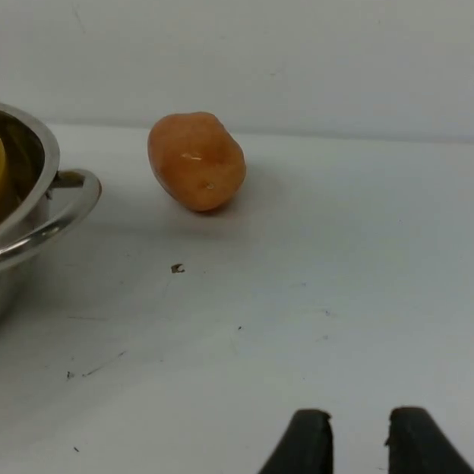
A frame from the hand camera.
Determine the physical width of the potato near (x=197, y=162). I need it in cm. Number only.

5.1

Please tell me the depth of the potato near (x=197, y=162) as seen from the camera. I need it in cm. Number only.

39.9

